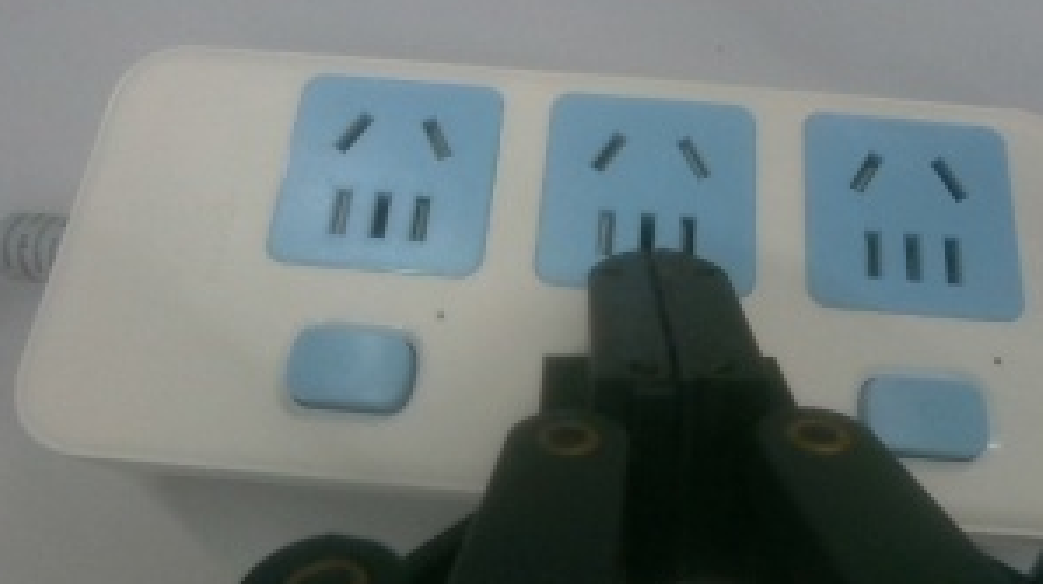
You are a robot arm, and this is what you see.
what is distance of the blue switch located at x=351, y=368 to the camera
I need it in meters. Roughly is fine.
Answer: about 0.11m
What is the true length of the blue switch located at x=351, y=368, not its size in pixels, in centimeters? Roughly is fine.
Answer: about 2cm
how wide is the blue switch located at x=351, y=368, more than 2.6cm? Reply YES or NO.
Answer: NO
